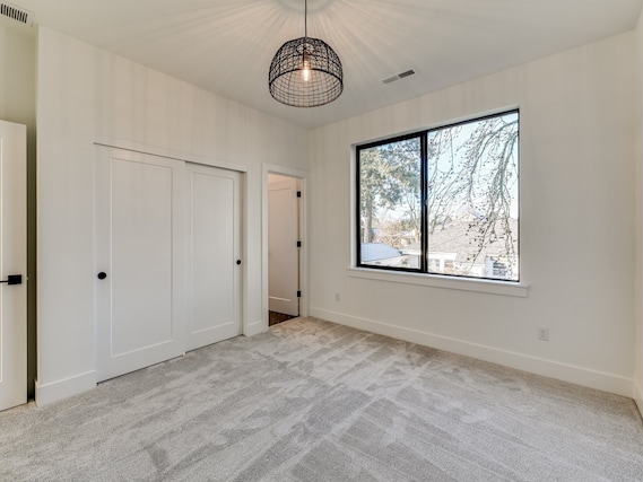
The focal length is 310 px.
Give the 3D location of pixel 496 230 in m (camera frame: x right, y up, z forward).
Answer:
(1.77, 0.10, 3.21)

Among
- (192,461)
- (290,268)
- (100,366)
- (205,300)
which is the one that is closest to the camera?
(192,461)

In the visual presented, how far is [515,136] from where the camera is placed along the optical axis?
10.2 ft

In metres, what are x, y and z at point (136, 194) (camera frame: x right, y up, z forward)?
(-1.74, 0.43, 2.78)

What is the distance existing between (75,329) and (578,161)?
4401 mm

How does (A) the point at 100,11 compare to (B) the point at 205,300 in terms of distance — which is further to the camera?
(B) the point at 205,300

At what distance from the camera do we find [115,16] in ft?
7.06

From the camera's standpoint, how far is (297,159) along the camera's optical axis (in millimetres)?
4429

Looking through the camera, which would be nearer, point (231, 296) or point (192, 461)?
point (192, 461)

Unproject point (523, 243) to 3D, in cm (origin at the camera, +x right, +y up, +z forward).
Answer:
(188, -2, 297)

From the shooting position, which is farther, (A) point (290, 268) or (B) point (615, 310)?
(A) point (290, 268)

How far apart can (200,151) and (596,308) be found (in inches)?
155

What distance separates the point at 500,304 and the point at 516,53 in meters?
2.29

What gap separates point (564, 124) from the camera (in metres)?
2.79

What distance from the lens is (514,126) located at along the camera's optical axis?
312 cm

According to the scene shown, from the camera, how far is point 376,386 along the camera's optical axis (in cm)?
260

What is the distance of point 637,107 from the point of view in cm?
244

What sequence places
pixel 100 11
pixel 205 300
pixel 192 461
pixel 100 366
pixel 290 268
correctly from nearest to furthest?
pixel 192 461
pixel 100 11
pixel 100 366
pixel 205 300
pixel 290 268

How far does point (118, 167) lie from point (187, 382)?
1.99 metres

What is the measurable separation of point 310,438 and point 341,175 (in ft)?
10.6

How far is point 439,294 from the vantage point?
3.48m

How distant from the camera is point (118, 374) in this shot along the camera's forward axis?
2.66 meters

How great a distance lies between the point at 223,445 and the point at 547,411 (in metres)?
2.27
